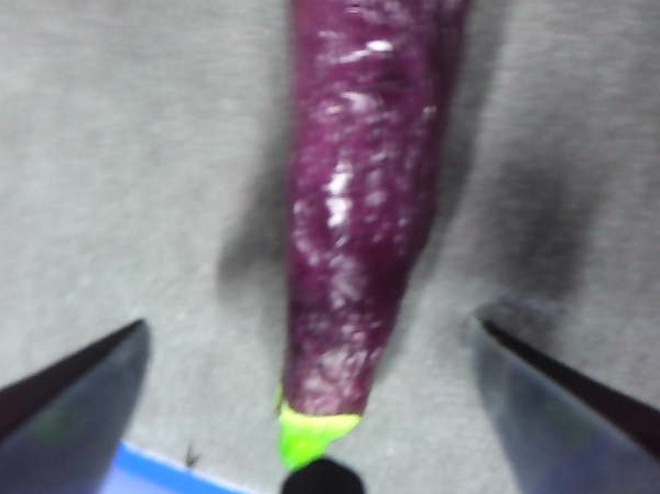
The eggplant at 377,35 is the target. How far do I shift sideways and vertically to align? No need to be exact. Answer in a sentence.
In the plane at right angles to the fingers, the tool must move to align with the eggplant at 377,35 by 11 mm right and 74 mm up.

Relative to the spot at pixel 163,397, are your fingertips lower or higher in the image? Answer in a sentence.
In the image, the fingertips appear higher than the spot at pixel 163,397.

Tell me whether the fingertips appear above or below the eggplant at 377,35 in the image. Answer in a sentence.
The fingertips appear below the eggplant at 377,35 in the image.

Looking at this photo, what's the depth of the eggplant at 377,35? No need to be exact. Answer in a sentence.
The eggplant at 377,35 has a depth from the camera of 89 mm.

